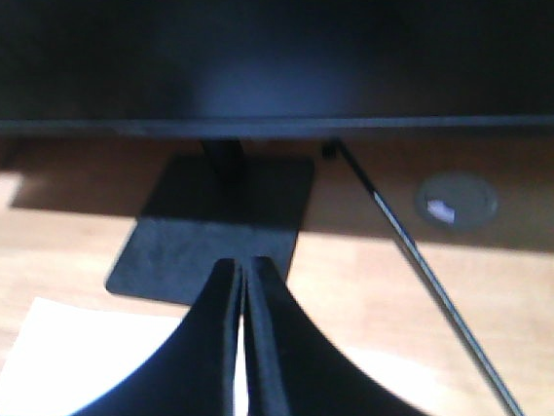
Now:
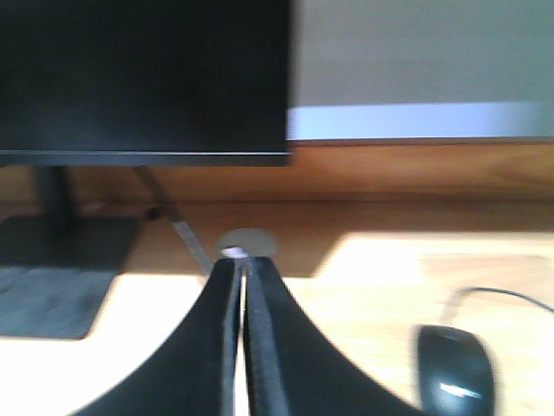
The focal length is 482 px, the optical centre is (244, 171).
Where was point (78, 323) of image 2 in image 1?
hidden
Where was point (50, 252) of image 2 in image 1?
[222, 204]
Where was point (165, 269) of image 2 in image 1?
[352, 229]
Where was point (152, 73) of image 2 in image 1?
[350, 13]
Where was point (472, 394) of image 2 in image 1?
out of view
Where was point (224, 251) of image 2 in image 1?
[426, 206]
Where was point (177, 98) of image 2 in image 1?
[388, 46]
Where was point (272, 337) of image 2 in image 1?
on the gripper
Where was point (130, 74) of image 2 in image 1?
[318, 17]
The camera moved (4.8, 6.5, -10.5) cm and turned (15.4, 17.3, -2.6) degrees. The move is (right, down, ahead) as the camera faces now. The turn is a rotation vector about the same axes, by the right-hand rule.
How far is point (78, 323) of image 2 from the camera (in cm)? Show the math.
Match in image 1: hidden, so can't triangulate
Estimated depth: about 45.1 cm
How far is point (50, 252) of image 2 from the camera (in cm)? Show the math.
Match in image 1: (222, 204)
Lens distortion: small
With the camera's turn undone = (222, 204) rotated by (-15.4, -17.3, 2.6) degrees = (58, 343)
Disparity in y = 343 - 252 = 91 px
Pixels from centre = 343 - 171 = 172 px
Depth = (focal length * move down - pixels from centre * move ahead) / disparity = (482 * 6.5 - 172 * (-10.5)) / 91 = (3133 - (-1806)) / 91 = 4939 / 91 = 54.3 cm
